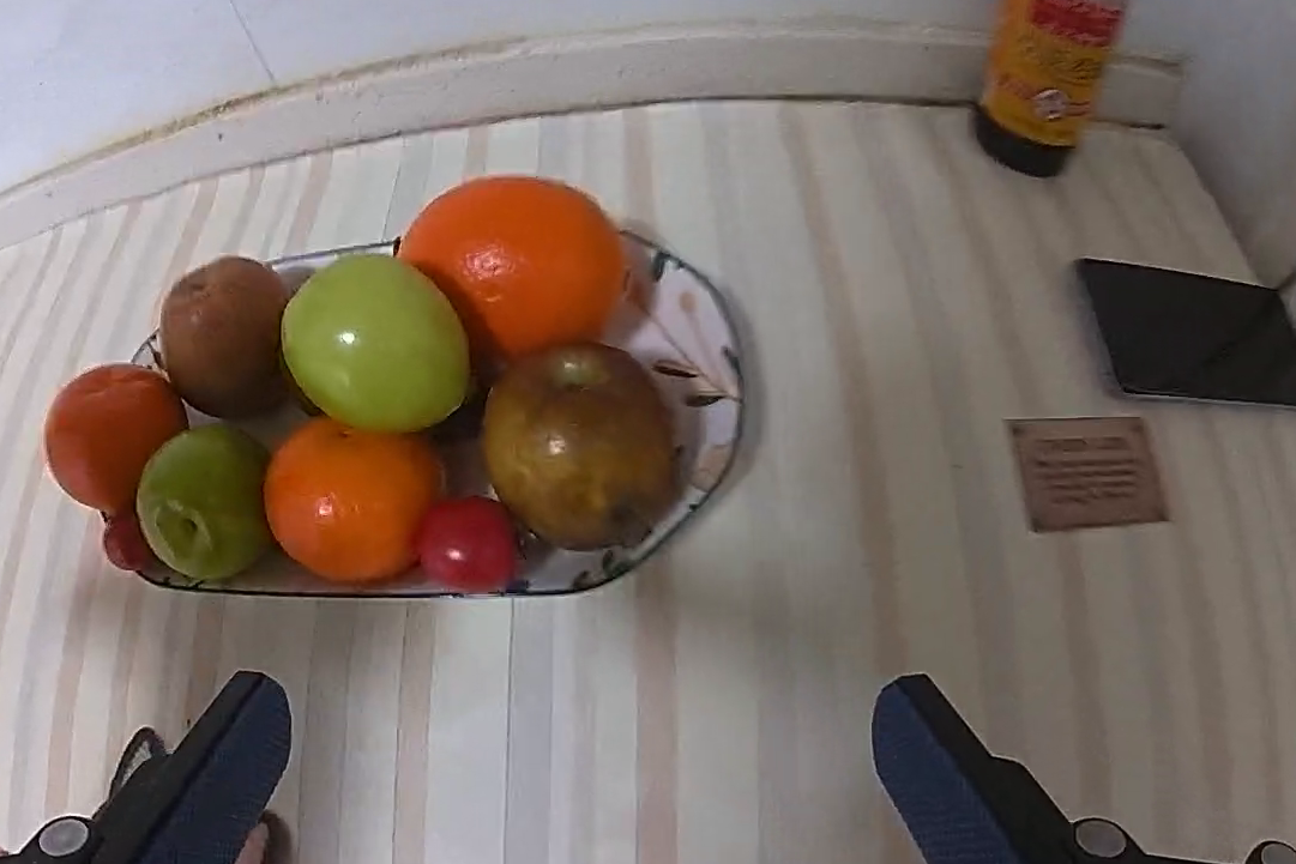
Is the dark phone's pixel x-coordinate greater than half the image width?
yes

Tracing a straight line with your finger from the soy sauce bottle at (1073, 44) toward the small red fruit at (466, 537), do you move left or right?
left

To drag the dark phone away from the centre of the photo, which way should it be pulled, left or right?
right

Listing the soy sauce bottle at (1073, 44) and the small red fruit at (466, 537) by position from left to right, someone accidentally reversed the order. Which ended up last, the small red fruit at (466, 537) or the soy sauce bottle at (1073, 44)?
the small red fruit

